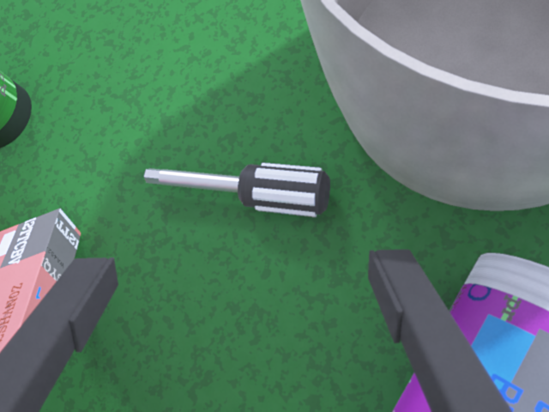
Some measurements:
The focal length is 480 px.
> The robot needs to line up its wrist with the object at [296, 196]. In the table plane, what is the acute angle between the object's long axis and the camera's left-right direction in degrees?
10°.
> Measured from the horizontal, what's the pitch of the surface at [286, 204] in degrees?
69°.
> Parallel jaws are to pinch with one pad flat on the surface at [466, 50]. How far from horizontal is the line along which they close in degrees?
90°.
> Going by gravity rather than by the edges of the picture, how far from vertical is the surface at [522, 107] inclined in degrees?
0°.
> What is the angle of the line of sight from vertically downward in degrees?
20°.
